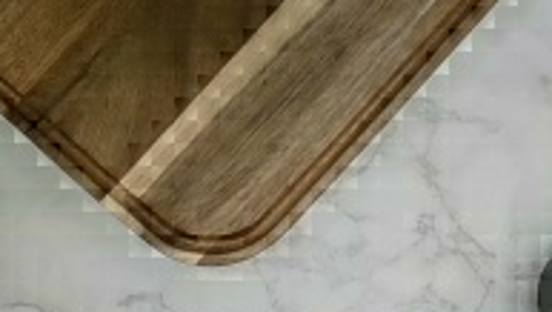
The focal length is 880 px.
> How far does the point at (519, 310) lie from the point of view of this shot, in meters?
Around 0.516m
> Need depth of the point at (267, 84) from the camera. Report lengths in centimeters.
Around 50.0cm
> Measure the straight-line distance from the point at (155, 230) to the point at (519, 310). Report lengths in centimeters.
Around 21.3cm
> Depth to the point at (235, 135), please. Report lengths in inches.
Around 19.7in
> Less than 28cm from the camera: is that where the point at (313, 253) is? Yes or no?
No
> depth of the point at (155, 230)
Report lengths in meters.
Around 0.503m
